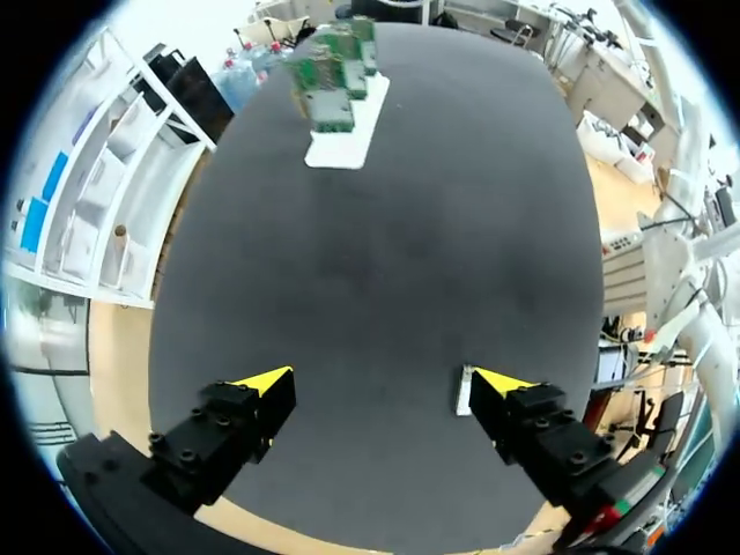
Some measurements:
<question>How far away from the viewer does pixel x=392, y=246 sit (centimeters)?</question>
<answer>The camera sees pixel x=392, y=246 at a depth of 26.8 cm.</answer>
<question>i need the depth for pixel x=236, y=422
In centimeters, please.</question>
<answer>The z-distance from the camera to pixel x=236, y=422 is 5.5 cm.</answer>
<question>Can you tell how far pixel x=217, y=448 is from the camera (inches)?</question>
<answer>Pixel x=217, y=448 appears at a camera distance of 1.6 in.</answer>
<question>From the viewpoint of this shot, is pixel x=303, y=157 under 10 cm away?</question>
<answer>no</answer>
